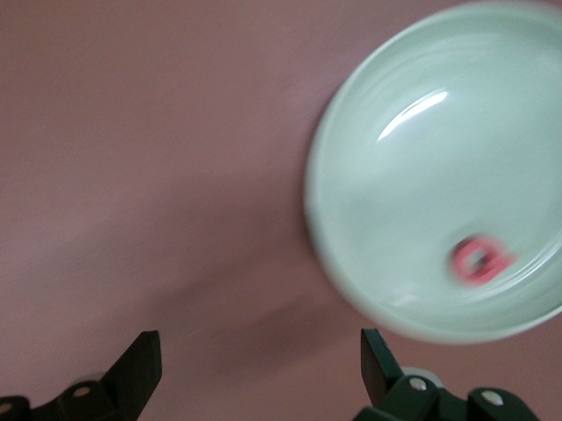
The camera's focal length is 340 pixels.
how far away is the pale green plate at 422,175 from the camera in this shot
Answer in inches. 8.6
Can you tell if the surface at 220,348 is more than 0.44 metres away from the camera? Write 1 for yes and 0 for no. 0
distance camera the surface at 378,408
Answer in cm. 8.9
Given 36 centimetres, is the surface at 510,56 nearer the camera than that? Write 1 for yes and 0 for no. 1
